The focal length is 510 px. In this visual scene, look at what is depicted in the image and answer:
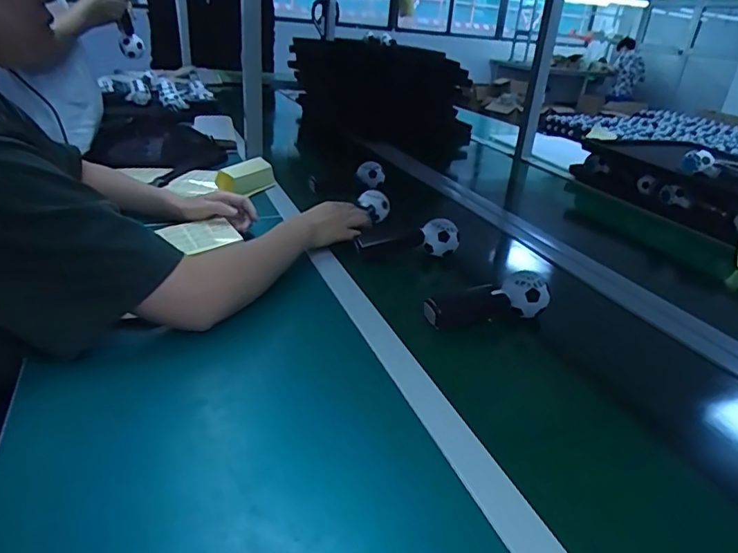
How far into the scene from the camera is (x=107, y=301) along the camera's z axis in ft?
1.78

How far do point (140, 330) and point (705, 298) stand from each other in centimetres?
119.5

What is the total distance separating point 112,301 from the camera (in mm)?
543

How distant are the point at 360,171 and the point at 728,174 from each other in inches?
30.06

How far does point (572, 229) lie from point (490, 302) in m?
0.89

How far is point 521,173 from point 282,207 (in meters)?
0.78

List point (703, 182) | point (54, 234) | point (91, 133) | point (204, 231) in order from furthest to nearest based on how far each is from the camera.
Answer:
point (91, 133) → point (703, 182) → point (204, 231) → point (54, 234)

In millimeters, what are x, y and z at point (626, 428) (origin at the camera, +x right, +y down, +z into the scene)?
(431, 254, 835)

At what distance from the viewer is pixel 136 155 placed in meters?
1.15

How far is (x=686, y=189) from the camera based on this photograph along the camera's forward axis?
1.10 meters

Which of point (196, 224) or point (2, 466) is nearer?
point (2, 466)

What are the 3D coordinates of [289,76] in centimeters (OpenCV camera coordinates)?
(-42.8, -108.3, 275.7)

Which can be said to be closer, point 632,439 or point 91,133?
point 632,439

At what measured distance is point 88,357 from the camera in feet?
1.75

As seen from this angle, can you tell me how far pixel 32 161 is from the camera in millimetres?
489

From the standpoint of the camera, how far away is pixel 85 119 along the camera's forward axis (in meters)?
1.30

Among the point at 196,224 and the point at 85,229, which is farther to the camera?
the point at 196,224

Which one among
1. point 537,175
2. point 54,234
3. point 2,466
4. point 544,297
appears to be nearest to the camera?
point 2,466

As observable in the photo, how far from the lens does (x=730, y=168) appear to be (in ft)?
3.40

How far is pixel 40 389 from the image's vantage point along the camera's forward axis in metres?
0.48

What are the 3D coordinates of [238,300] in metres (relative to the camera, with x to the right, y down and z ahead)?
(-0.159, 0.029, 0.624)

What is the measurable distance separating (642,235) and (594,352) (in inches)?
19.78

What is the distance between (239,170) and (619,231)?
941 mm
